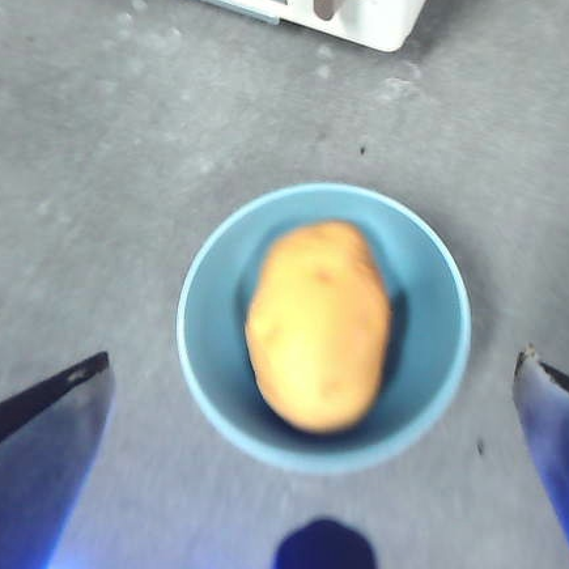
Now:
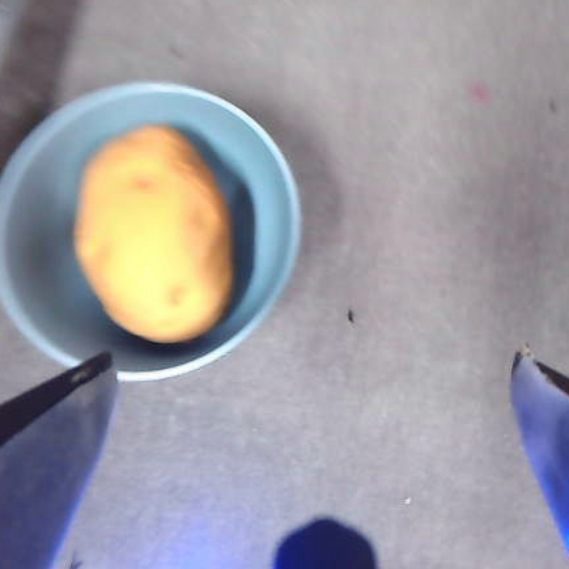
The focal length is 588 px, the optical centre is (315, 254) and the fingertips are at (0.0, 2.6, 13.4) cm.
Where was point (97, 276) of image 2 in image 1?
[261, 356]
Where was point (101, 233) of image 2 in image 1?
[274, 316]
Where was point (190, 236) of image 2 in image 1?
[354, 335]
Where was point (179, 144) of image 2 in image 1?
[362, 245]
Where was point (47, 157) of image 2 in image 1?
[237, 231]
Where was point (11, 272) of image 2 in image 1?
[187, 333]
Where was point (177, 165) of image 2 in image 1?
[357, 265]
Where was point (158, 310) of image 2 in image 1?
[308, 400]
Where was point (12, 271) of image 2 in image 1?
[188, 332]
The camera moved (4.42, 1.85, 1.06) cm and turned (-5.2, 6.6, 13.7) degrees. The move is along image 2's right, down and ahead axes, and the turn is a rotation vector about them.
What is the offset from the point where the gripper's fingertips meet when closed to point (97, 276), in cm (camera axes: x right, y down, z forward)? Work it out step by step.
Same point in image 1: (261, 356)
Lens distortion: small
Corrected for the turn = (261, 356) rotated by (5.2, -6.6, -13.7) degrees = (213, 321)
Disparity in x = 213 - 97 = 116 px
Pixels from centre = 213 - 315 = -102 px
Depth = (focal length · move right - pixels from centre · move ahead) / disparity = (588 · 4.42 - (-102) · 1.06) / 116 = (2598.96 - (-108.12)) / 116 = 2707.08 / 116 = 23.3 cm
Right of the camera = (x - centre x) · depth / focal length = (97 - 315) · 23.3 / 588 = -8.6 cm
Down from the camera = (y - centre y) · depth / focal length = (276 - 254) · 23.3 / 588 = 0.9 cm
From the fingertips = (right, down, depth) - fingertips = (-8.6, 0.9, 23.3) - (0.0, 2.6, 13.4) = (-8.6, -1.7, 9.9) cm
If I closed now, would that point be between the fingertips? no
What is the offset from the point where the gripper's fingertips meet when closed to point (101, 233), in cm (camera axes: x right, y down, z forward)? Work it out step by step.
Same point in image 1: (274, 316)
Lens distortion: small
Corrected for the turn = (274, 316) rotated by (5.2, -6.6, -13.7) degrees = (216, 279)
Disparity in x = 216 - 101 = 115 px
Pixels from centre = 216 - 315 = -99 px
Depth = (focal length · move right - pixels from centre · move ahead) / disparity = (588 · 4.42 - (-99) · 1.06) / 115 = (2598.96 - (-104.94)) / 115 = 2703.9 / 115 = 23.5 cm
Right of the camera = (x - centre x) · depth / focal length = (101 - 315) · 23.5 / 588 = -8.6 cm
Down from the camera = (y - centre y) · depth / focal length = (233 - 254) · 23.5 / 588 = -0.8 cm
From the fingertips = (right, down, depth) - fingertips = (-8.6, -0.8, 23.5) - (0.0, 2.6, 13.4) = (-8.6, -3.4, 10.1) cm
If I closed now, would that point be between the fingertips? no
